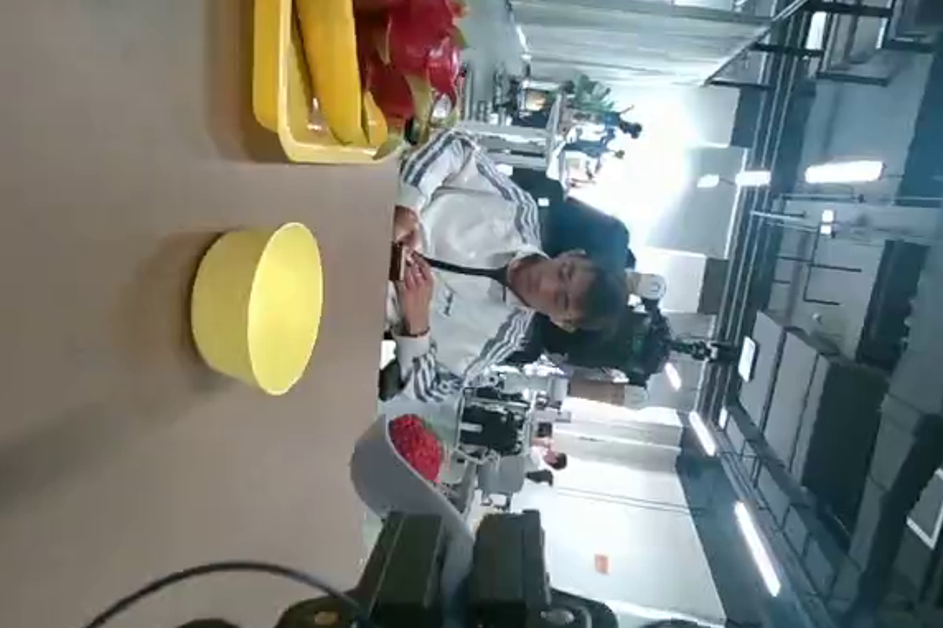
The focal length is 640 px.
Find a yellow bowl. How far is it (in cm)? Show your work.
Pixel: (259, 261)
Edges: (257, 229), (257, 386)
Apparent span = 386 - 229 = 157 px
True span: about 10.0 cm
Distance = focal length * true span / apparent span = 640 * 10.0 / 157 = 40.8 cm
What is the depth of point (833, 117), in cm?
572.5
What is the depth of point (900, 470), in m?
4.16
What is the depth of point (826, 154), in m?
5.76
